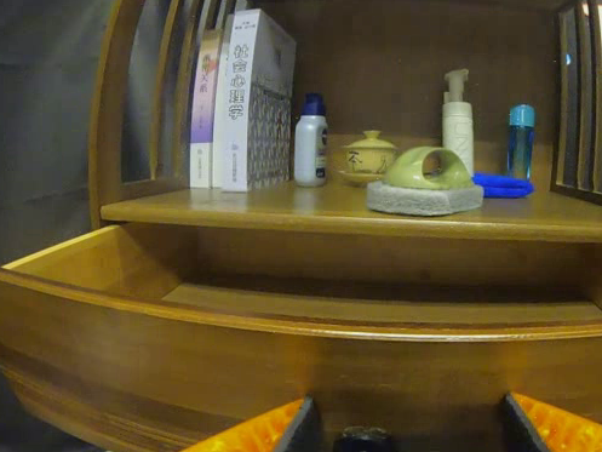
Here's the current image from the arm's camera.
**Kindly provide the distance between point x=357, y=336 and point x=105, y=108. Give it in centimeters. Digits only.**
33.7

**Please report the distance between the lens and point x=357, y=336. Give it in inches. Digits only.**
5.3

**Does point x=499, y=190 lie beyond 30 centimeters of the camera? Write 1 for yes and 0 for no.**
1

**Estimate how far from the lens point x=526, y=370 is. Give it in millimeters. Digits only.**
121

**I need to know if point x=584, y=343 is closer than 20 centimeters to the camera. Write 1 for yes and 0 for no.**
1

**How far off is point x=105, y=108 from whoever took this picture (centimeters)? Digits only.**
33.2

